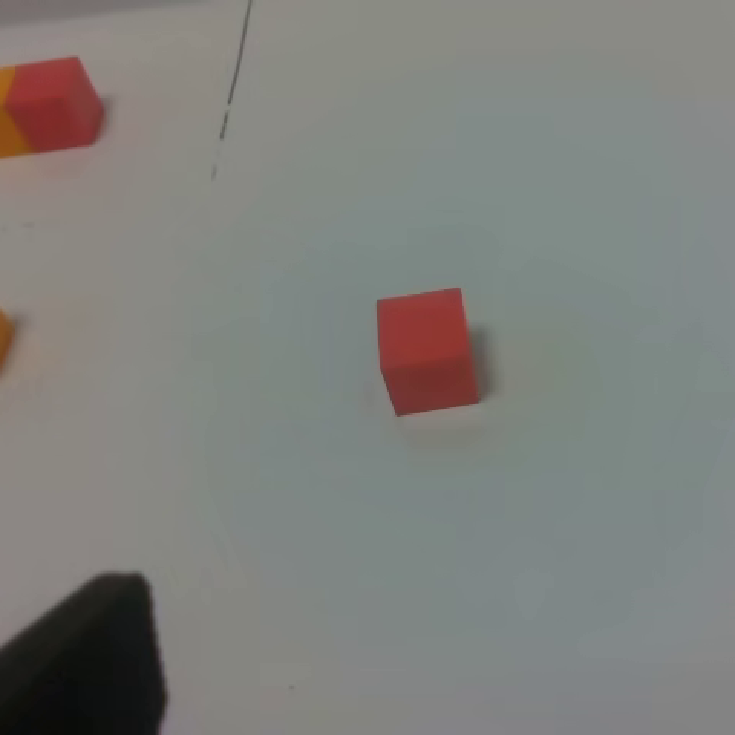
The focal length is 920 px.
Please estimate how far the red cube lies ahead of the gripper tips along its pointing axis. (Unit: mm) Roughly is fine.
about 267 mm
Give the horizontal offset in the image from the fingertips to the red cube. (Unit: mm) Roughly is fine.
left by 16 mm
